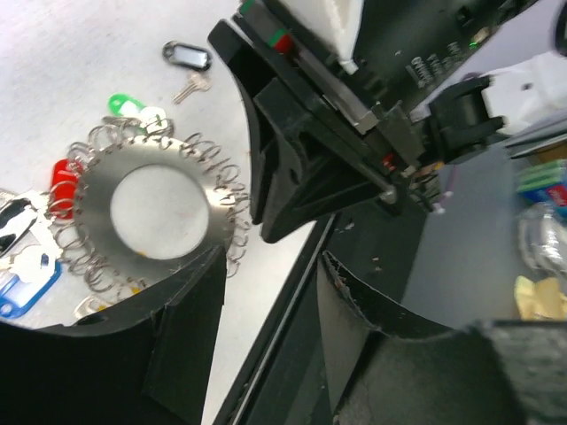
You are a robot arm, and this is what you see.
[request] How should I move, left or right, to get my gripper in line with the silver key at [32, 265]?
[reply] Relative to the gripper, the silver key at [32, 265] is on the left.
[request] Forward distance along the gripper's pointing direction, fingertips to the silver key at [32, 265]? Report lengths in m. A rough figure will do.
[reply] The approach depth from the fingertips to the silver key at [32, 265] is about 0.05 metres.
